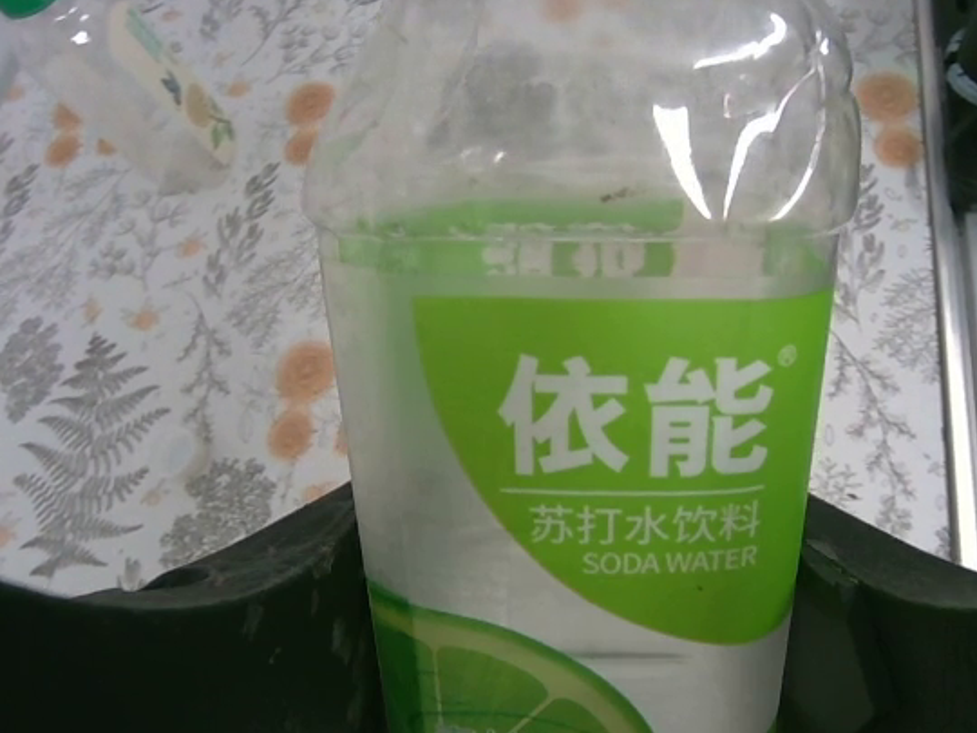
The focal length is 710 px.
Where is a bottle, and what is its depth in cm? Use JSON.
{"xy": [75, 31], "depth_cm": 38.8}
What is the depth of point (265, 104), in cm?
53.1
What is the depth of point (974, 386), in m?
0.382
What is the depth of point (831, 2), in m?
0.492
